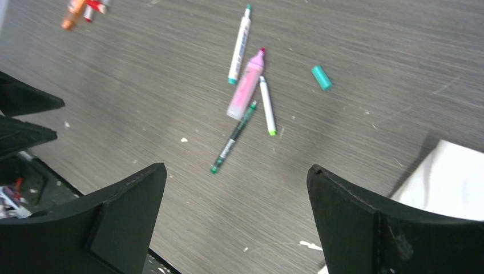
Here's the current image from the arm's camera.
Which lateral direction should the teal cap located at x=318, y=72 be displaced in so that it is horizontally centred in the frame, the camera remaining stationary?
left
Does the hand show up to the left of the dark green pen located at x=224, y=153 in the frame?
nope
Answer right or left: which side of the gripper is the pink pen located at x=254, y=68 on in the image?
right
